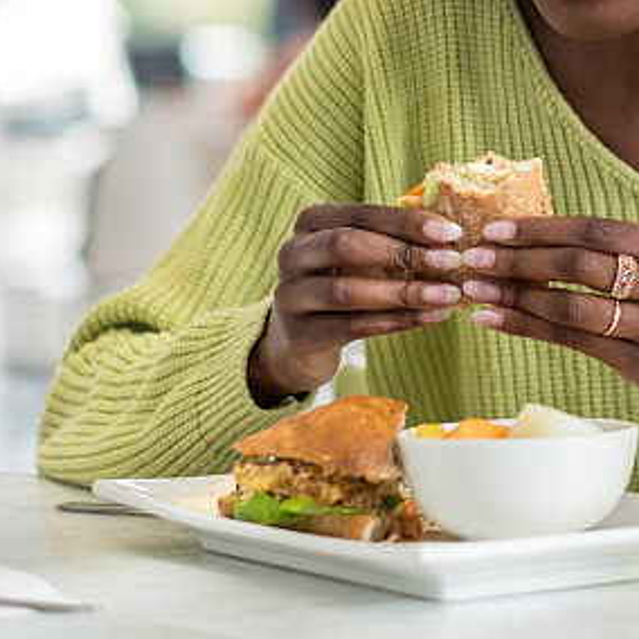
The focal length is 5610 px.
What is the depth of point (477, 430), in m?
2.569
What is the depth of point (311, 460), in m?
2.610
